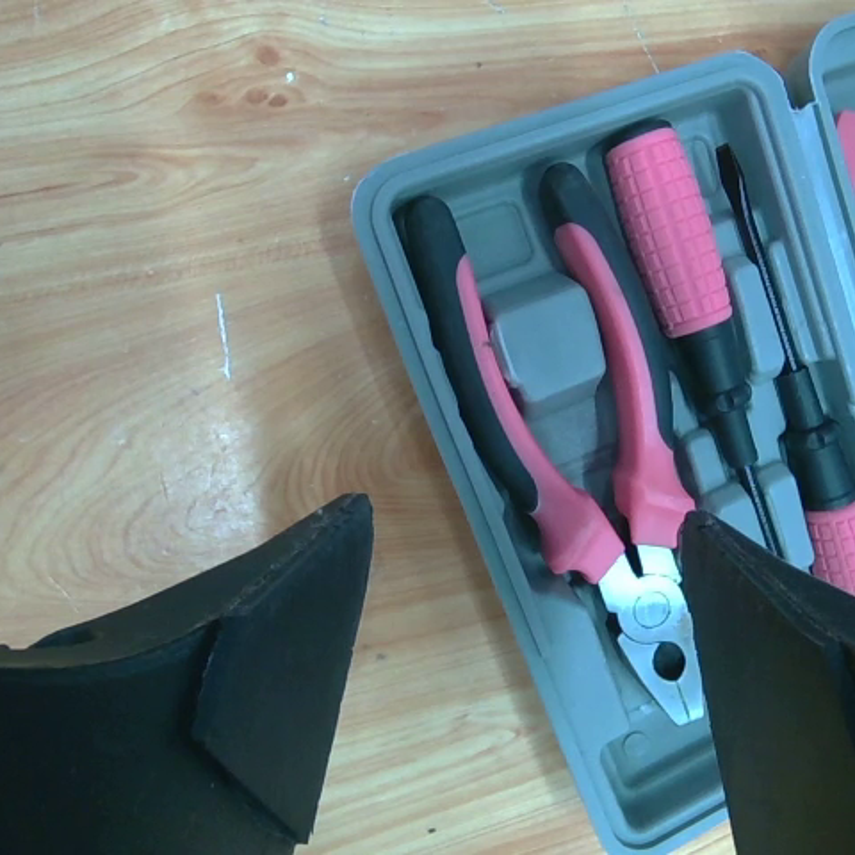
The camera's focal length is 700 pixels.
### Rotating the image by a half turn, which half holds the thick screwdriver at [850, 556], right or left?
left

### After the thick screwdriver at [850, 556] and the pliers at [581, 544] trade places, the pliers at [581, 544] ends up on which side of where it started in the image, right or left?
right

